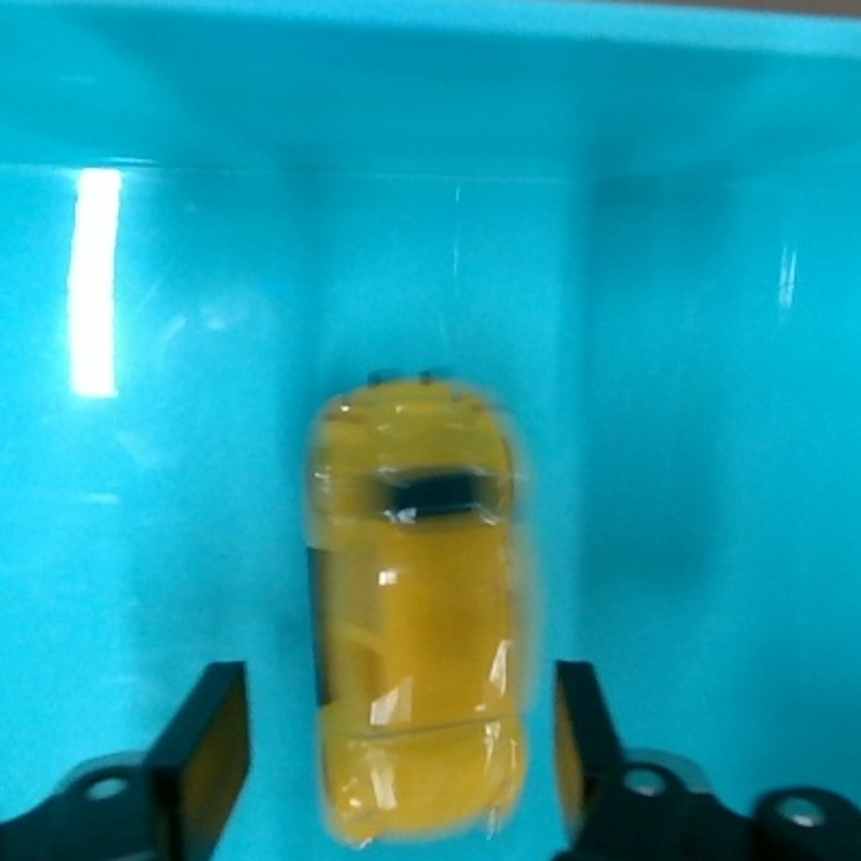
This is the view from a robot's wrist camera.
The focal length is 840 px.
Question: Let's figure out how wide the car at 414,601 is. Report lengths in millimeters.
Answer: My estimate is 41 millimeters.

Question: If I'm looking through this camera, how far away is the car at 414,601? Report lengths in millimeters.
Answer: It's 160 millimeters away.

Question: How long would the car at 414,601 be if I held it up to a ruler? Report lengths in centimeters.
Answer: It's about 9.1 centimeters long.

